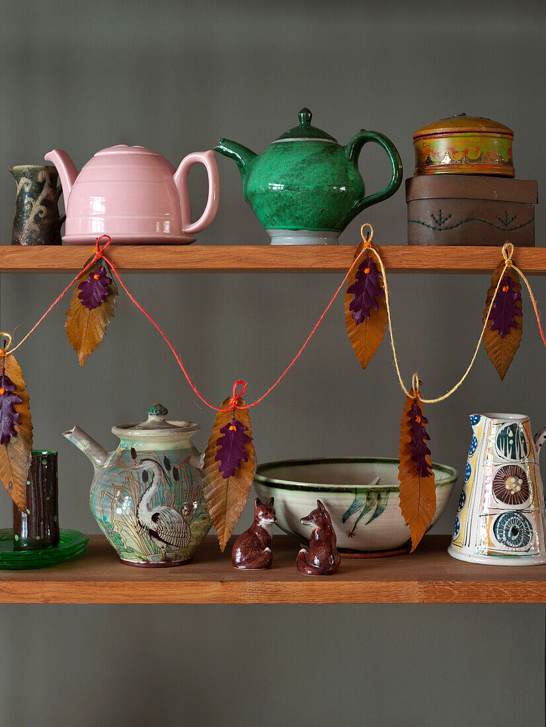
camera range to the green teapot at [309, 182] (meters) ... 1.48
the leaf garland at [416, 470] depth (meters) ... 1.48
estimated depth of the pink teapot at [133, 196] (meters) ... 1.49
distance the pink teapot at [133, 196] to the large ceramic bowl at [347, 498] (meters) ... 0.46
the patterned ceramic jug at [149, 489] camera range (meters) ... 1.50
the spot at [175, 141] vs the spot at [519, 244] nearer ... spot at [519, 244]
